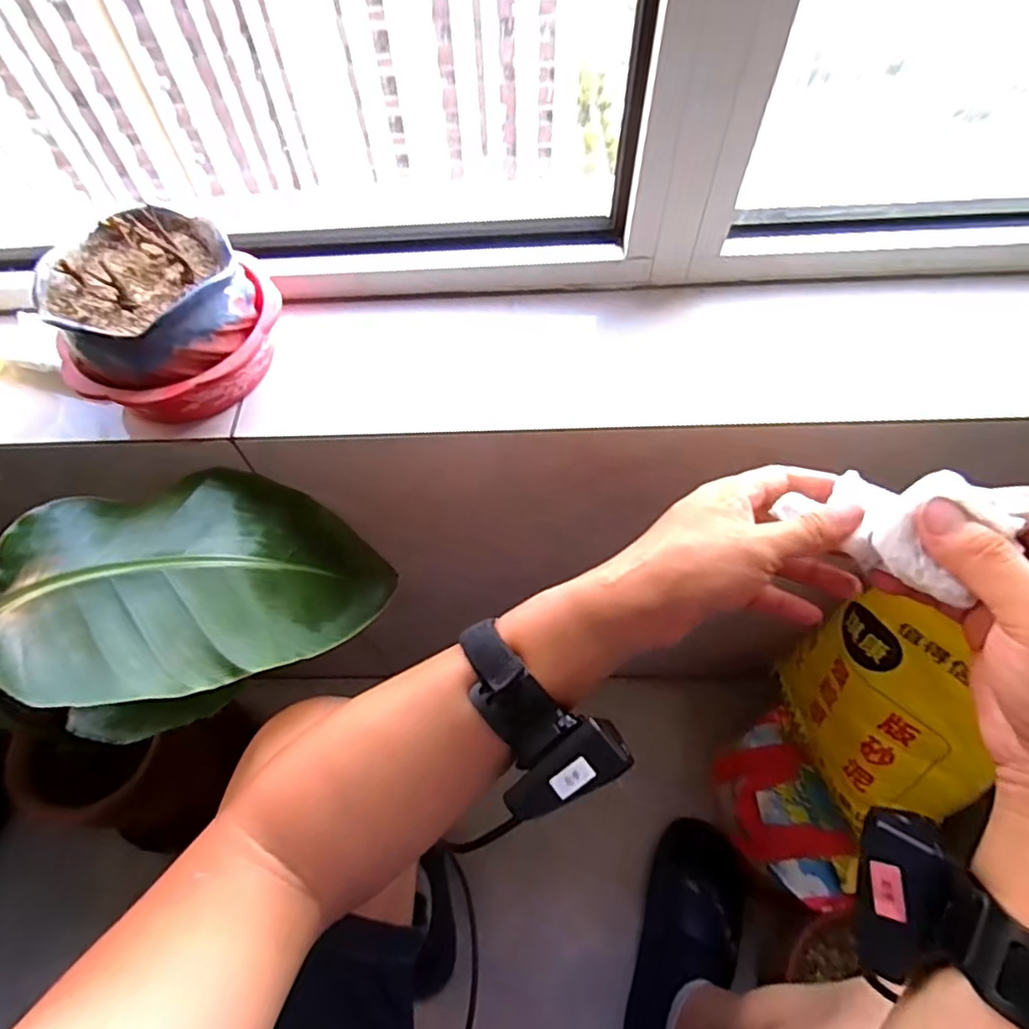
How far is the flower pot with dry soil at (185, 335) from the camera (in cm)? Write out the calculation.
Edge pixels: (33, 304), (282, 304)
Real size ≈ 18.1 cm
Apparent size = 282 − 33 = 249 px
Focal length ≈ 600 px
Distance = focal length × real size ÷ apparent size = 600 × 18.1 ÷ 249 = 43.6 cm
